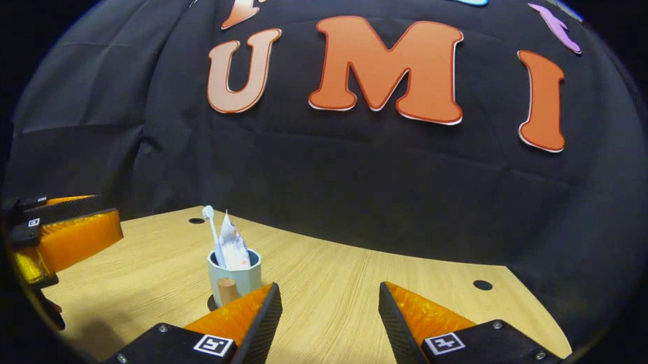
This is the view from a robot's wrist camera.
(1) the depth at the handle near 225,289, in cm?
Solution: I'd say 22.1 cm.
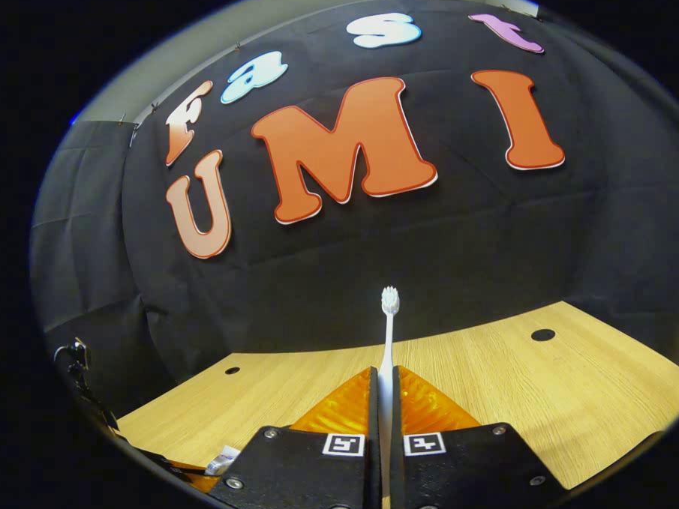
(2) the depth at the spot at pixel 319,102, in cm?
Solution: I'd say 42.7 cm.
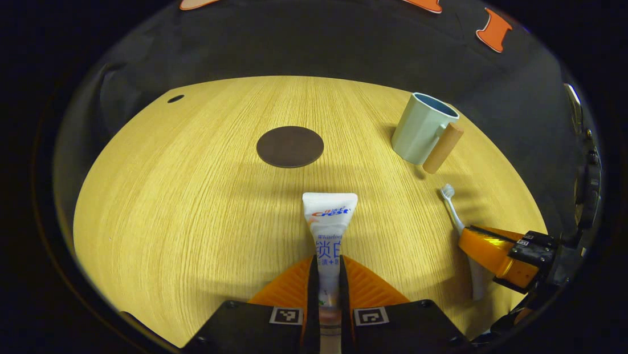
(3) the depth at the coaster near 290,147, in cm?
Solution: I'd say 24.0 cm.
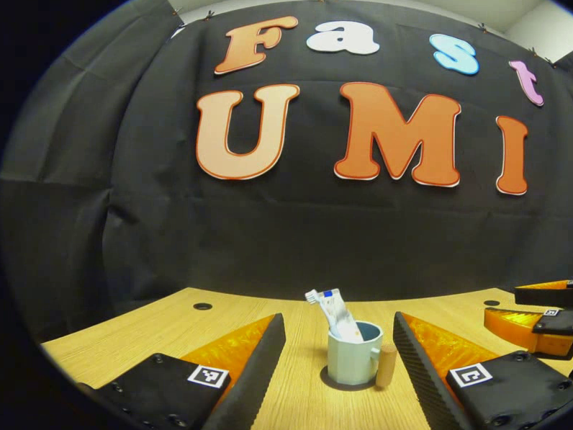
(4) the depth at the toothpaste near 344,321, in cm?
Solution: I'd say 28.9 cm.
